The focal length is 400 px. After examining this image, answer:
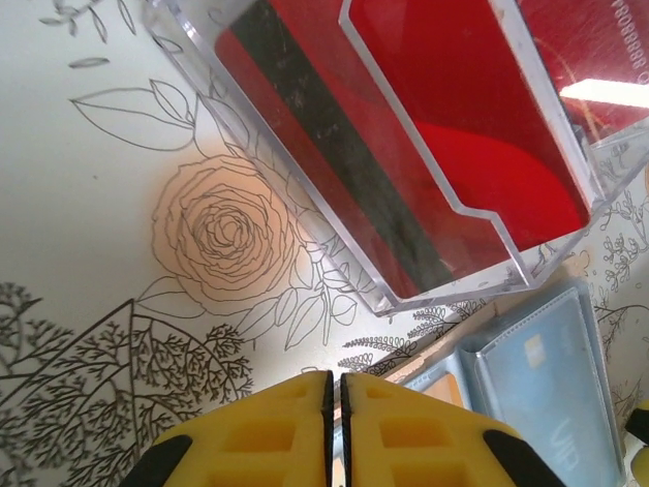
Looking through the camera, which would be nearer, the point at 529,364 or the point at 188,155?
the point at 188,155

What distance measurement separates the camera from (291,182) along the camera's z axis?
4.49 inches

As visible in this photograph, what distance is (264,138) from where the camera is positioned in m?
0.109

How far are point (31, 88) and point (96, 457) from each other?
8.1cm

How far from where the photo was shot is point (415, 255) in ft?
0.365

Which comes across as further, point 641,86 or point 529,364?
point 529,364

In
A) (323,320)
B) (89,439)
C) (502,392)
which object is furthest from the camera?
(502,392)

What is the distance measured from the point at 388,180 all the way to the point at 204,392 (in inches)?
2.79

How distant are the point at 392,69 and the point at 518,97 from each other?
0.028 m

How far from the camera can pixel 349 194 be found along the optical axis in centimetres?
10.8

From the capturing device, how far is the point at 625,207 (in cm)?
21.3

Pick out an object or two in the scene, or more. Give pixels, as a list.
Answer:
- clear plastic tray [347,272]

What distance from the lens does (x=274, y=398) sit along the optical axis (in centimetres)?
7.6

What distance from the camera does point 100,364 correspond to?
90 millimetres

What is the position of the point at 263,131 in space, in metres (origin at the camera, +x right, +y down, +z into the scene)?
(-0.016, -0.029, 0.104)

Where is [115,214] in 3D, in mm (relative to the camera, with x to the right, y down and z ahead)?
(-48, -7, 92)

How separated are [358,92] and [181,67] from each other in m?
0.045

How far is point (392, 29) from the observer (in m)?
0.081
